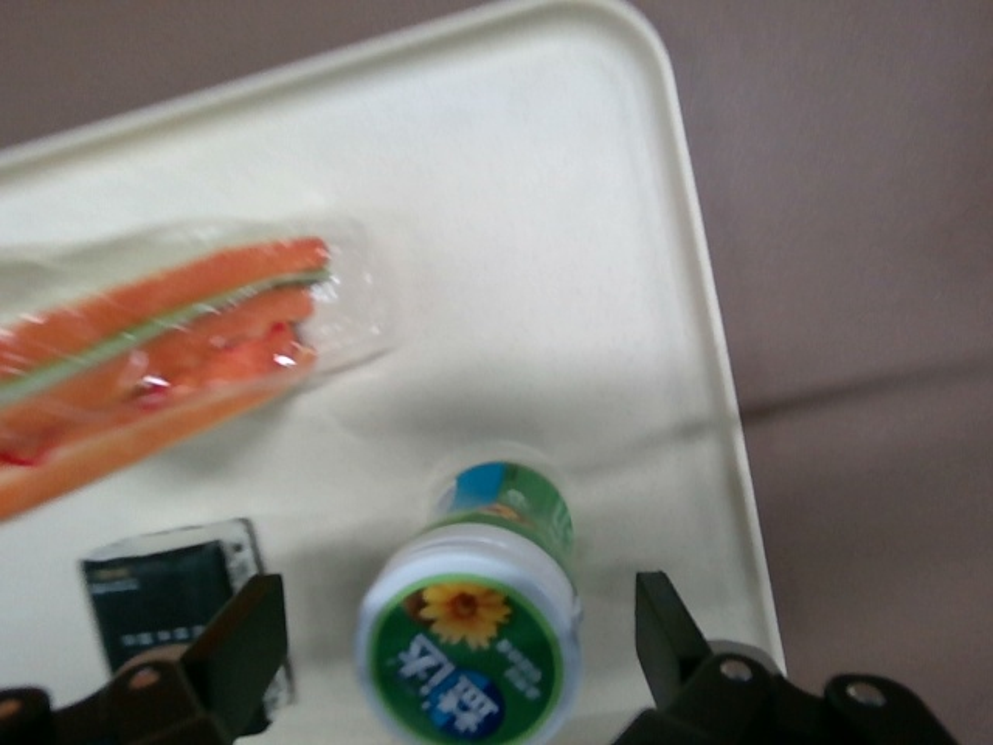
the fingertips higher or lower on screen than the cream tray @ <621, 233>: lower
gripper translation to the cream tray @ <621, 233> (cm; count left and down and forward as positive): [-5, -9, 6]
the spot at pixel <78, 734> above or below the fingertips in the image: below
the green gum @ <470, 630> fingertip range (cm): 2
